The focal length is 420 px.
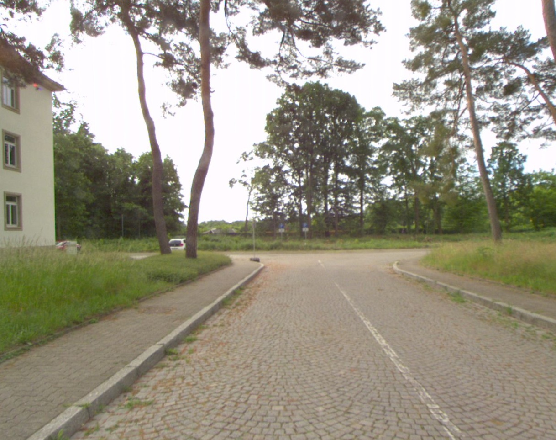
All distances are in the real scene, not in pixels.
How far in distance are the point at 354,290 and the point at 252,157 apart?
6696cm

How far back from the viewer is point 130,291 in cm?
1007

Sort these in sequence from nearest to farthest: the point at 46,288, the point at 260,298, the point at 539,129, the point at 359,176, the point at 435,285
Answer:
the point at 46,288 → the point at 260,298 → the point at 435,285 → the point at 539,129 → the point at 359,176

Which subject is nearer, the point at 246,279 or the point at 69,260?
the point at 69,260

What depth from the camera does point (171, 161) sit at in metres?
72.9

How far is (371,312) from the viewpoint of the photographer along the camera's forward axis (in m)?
8.95

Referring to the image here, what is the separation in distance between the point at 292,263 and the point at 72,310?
16929 millimetres

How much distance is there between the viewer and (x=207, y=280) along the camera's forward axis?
1479cm

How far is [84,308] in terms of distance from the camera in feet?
25.9

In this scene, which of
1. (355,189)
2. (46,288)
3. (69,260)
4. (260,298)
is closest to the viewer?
(46,288)

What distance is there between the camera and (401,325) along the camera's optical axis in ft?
25.2

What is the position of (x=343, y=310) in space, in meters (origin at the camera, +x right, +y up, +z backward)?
(1.52, -2.08, -9.39)

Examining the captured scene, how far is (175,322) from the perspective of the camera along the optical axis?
7814 mm

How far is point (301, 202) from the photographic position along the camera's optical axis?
75.5 meters

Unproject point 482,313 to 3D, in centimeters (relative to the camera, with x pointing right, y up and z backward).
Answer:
(461, -209, -901)

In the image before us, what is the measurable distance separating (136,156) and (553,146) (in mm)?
65011

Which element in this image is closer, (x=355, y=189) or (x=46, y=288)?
(x=46, y=288)

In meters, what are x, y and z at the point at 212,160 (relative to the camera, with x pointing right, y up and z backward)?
(-2.82, 2.60, -18.61)

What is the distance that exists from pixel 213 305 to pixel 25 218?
21.7m

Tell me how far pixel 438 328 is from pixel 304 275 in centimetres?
968

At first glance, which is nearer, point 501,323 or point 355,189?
point 501,323

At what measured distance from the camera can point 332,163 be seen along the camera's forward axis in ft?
246

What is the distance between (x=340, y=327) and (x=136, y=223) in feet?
229
